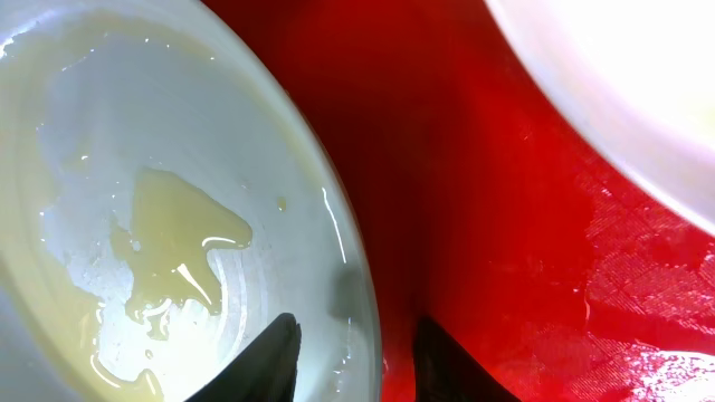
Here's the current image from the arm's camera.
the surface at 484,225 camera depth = 85 mm
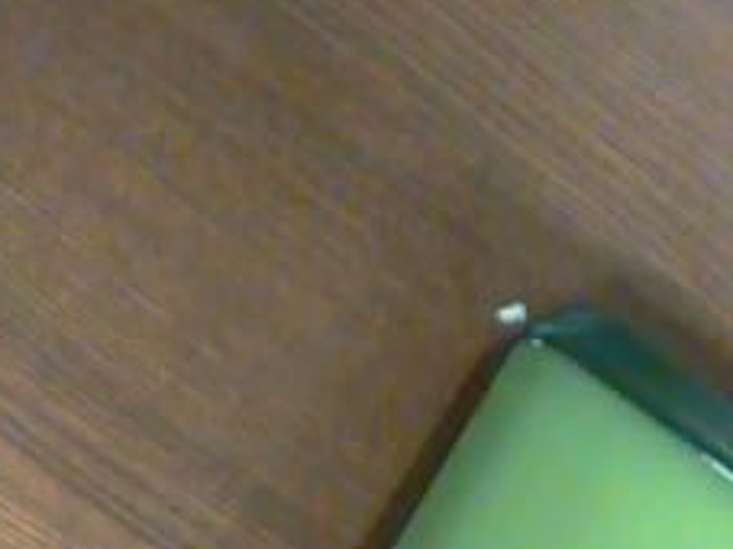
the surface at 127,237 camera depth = 318 mm
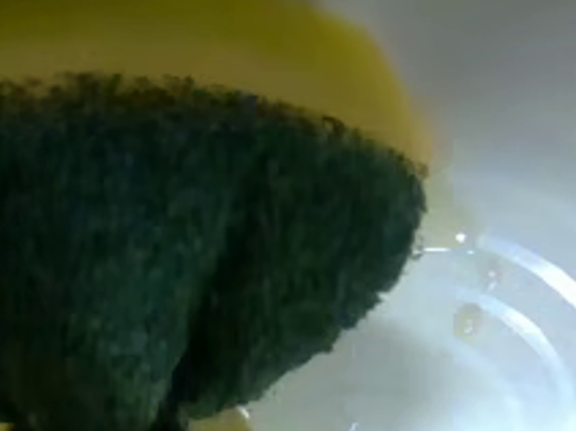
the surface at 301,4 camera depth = 91 mm
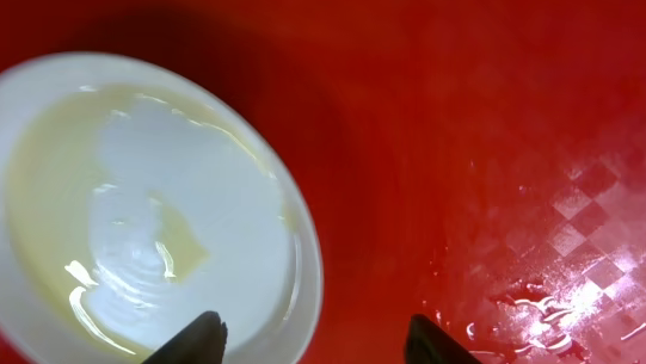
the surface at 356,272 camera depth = 187 mm
